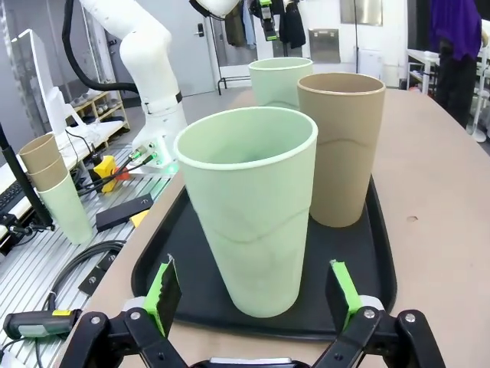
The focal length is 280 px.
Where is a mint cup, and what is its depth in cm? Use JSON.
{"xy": [271, 176], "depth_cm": 13.4}
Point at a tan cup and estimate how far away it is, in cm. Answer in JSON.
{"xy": [344, 103], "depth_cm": 21.3}
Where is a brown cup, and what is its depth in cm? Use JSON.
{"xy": [40, 152], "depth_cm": 41.6}
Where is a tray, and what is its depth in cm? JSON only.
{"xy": [360, 244], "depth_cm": 27.8}
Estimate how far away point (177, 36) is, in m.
3.58
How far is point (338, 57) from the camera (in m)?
3.52
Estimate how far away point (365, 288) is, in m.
0.23
